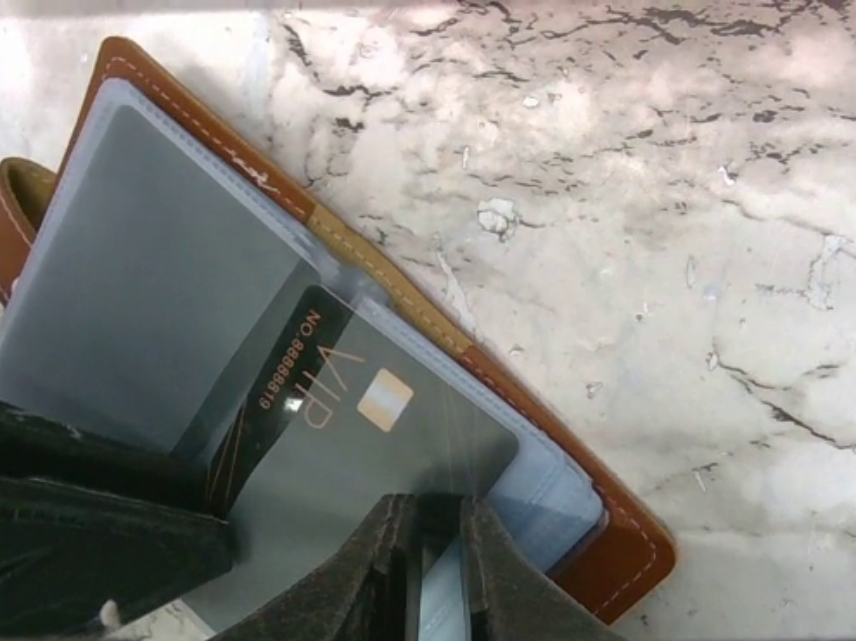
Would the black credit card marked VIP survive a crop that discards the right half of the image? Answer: Yes
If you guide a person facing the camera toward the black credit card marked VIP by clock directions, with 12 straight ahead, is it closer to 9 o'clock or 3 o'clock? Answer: 3 o'clock
